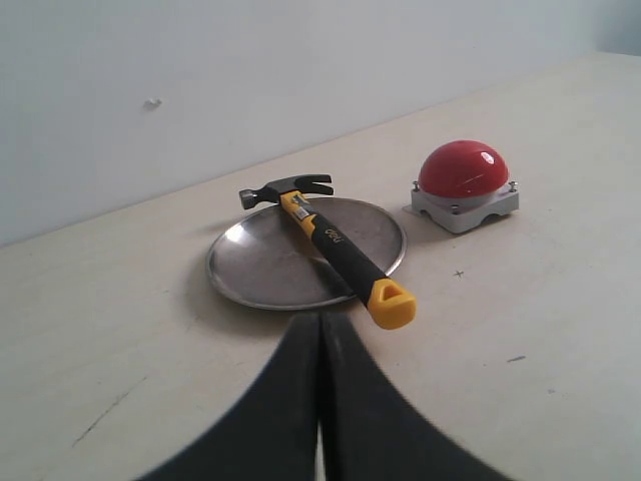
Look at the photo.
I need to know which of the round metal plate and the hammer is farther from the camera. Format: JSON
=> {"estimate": "round metal plate"}
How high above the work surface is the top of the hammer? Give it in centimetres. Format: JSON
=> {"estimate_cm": 5.5}
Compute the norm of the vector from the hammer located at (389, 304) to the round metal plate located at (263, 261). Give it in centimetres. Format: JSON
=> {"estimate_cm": 19.1}
